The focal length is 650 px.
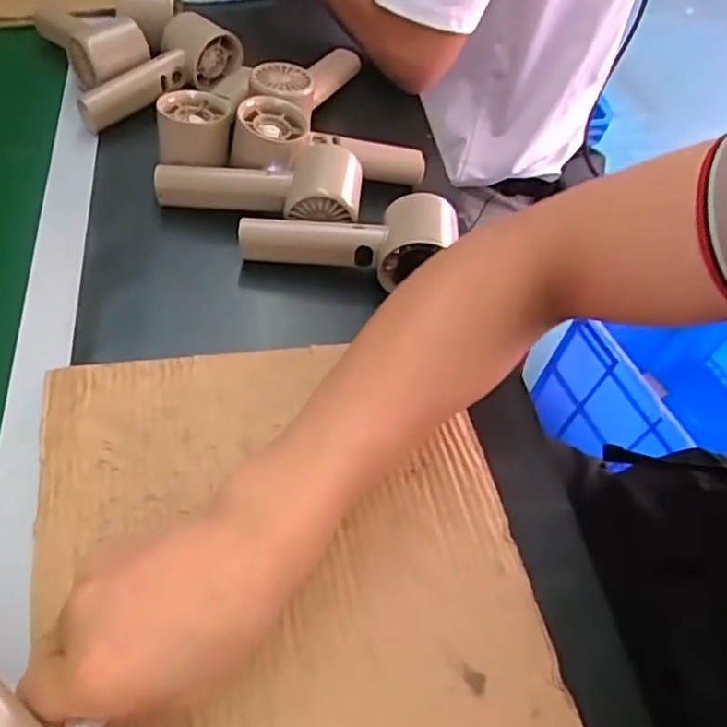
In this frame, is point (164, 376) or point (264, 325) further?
point (264, 325)

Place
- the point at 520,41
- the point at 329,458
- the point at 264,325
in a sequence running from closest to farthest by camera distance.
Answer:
the point at 329,458
the point at 264,325
the point at 520,41

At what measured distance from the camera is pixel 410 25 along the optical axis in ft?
1.83

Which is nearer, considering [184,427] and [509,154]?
[184,427]

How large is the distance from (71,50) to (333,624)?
50.5 centimetres

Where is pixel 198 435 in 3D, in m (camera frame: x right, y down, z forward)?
(-0.104, 0.045, 0.393)

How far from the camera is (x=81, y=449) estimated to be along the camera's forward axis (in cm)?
37.2

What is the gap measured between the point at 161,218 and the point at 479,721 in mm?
402

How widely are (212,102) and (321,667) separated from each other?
0.42 metres

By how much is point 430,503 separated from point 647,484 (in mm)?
206

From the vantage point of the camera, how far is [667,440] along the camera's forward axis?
3.178ft

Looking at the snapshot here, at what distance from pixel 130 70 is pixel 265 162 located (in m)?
0.17

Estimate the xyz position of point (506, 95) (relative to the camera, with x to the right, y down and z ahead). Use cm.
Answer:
(14.9, -28.8, 72.4)

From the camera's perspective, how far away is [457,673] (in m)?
0.34

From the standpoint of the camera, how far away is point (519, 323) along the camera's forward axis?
14.34 inches

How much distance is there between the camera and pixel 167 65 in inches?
21.40

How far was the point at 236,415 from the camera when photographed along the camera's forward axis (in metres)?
0.41

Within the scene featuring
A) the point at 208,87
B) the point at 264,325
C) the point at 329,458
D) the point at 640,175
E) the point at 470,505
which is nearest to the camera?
the point at 329,458

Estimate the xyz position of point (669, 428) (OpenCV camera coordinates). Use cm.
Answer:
(41.6, 9.0, 95.9)

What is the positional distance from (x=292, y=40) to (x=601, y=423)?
75.2cm

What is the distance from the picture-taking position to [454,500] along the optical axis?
399 millimetres

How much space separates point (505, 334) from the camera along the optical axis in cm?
36.1

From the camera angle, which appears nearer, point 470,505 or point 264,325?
point 470,505
